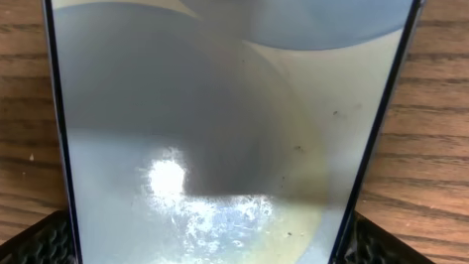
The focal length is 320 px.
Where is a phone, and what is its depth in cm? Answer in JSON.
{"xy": [228, 37], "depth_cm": 6.8}
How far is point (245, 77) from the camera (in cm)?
7.1
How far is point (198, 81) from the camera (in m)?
0.072
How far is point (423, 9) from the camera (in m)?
0.071
